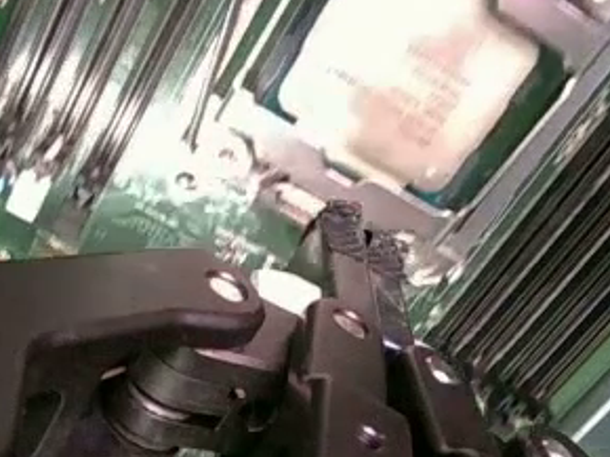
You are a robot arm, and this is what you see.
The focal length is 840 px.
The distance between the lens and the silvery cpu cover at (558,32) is 17 centimeters.
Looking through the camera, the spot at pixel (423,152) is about 18 centimeters away.
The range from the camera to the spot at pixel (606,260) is 20 centimeters.
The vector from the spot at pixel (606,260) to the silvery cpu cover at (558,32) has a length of 6 centimeters.
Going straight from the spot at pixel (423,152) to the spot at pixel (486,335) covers 5 centimeters.
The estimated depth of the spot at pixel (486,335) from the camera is 21 centimeters.
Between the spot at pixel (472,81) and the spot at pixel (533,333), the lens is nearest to the spot at pixel (472,81).
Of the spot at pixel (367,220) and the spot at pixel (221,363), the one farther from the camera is the spot at pixel (367,220).
